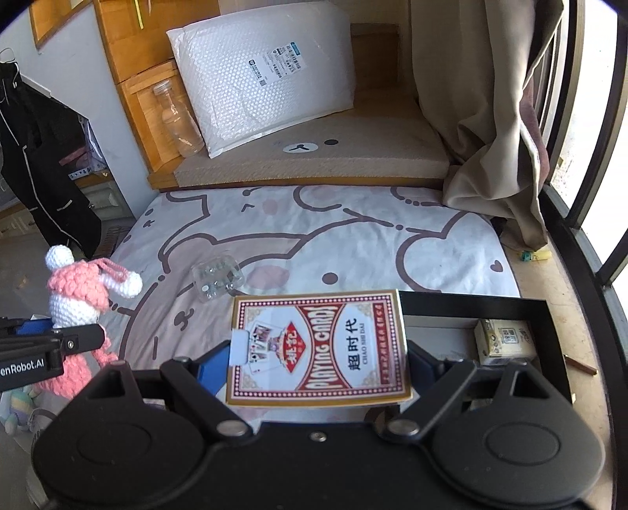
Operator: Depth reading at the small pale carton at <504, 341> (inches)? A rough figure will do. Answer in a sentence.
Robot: From the lens, the small pale carton at <504, 341> is about 11 inches away.
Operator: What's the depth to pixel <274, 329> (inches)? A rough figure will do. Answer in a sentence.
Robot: The camera sees pixel <274, 329> at a depth of 5 inches.
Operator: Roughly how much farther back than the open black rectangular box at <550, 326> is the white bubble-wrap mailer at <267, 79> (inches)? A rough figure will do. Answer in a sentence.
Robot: Relative to the camera, the white bubble-wrap mailer at <267, 79> is deeper than the open black rectangular box at <550, 326> by 11 inches.
